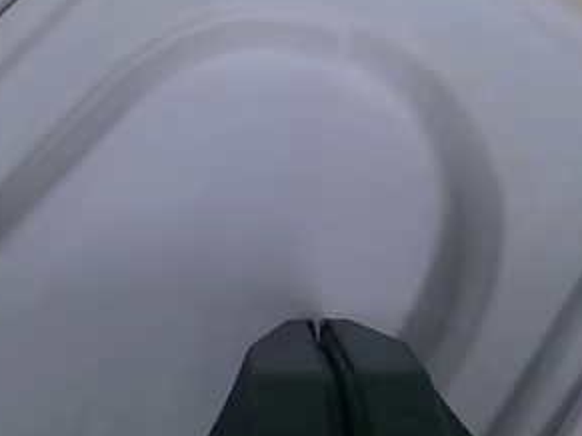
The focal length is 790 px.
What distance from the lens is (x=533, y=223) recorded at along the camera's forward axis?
0.370 ft

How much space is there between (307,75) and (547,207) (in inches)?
1.54

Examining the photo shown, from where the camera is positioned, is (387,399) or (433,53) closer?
(387,399)

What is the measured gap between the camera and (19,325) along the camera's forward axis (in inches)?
3.67

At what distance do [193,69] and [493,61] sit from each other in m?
0.04

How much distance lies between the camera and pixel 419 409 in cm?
7.1

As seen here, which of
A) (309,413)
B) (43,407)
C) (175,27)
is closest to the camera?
(309,413)

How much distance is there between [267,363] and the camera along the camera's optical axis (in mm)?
77

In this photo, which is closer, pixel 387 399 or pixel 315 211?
pixel 387 399

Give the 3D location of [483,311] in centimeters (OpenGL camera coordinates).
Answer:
(2.5, -1.2, -10.6)

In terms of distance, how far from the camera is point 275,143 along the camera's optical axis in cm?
11.2

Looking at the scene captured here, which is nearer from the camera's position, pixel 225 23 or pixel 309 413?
pixel 309 413

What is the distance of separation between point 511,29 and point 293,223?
0.160 ft

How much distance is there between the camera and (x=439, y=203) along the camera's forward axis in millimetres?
112

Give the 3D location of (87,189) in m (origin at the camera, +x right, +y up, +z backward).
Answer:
(-0.027, 0.004, -0.103)

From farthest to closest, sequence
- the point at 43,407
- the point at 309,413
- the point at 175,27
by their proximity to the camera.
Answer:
1. the point at 175,27
2. the point at 43,407
3. the point at 309,413

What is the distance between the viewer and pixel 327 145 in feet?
0.37

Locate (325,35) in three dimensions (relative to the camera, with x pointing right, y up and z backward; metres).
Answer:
(0.005, 0.027, -0.121)

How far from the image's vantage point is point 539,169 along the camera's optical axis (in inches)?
4.58

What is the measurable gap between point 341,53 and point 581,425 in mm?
62

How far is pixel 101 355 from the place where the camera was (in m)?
0.09

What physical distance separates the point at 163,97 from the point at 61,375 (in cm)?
4.2

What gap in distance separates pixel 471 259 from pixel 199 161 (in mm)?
39
